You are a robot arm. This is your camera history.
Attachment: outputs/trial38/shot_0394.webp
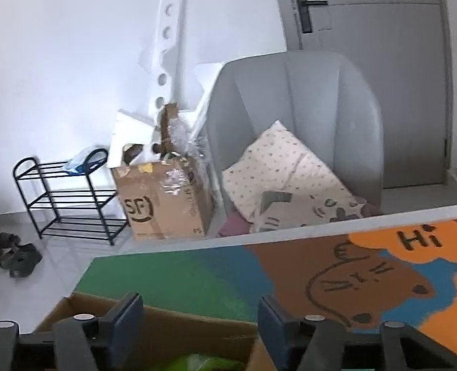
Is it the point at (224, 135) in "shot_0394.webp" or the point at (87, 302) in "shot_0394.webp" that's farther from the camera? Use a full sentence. Of the point at (224, 135) in "shot_0394.webp" and the point at (87, 302) in "shot_0394.webp", the more distant from the viewpoint is the point at (224, 135) in "shot_0394.webp".
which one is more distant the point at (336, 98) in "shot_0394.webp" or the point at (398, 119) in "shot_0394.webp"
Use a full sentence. For the point at (336, 98) in "shot_0394.webp" versus the point at (398, 119) in "shot_0394.webp", the deeper object is the point at (398, 119) in "shot_0394.webp".
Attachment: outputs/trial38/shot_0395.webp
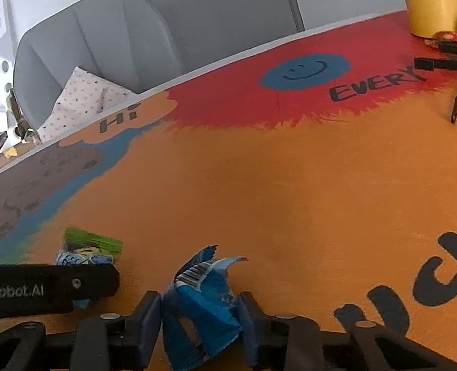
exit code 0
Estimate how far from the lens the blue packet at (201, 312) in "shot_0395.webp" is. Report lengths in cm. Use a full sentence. The camera sees the blue packet at (201, 312) in "shot_0395.webp" at a depth of 12.3 cm.
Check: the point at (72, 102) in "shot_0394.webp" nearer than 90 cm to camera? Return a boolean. False
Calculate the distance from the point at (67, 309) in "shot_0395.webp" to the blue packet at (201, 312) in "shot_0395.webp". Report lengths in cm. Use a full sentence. Measured in 3D, the distance from the point at (67, 309) in "shot_0395.webp" to the blue packet at (201, 312) in "shot_0395.webp" is 5.9 cm.
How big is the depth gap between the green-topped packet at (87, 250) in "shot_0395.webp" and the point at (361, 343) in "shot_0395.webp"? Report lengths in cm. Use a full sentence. Relative to the point at (361, 343) in "shot_0395.webp", the green-topped packet at (87, 250) in "shot_0395.webp" is further back by 13.3 cm.
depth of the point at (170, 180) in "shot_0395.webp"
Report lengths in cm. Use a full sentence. The camera sees the point at (170, 180) in "shot_0395.webp" at a depth of 28.1 cm.
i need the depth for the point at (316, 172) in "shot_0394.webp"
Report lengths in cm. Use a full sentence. The distance from the camera to the point at (316, 172) in "shot_0394.webp" is 96.1 cm.
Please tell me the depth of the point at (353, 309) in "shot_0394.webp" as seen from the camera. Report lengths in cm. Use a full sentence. The z-distance from the camera to the point at (353, 309) in "shot_0394.webp" is 33.1 cm.
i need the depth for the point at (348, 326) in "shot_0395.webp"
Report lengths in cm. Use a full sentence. In camera coordinates, the point at (348, 326) in "shot_0395.webp" has a depth of 14.6 cm.
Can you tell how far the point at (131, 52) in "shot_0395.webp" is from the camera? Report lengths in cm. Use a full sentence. The distance between the lens and the point at (131, 52) in "shot_0395.webp" is 95.3 cm.
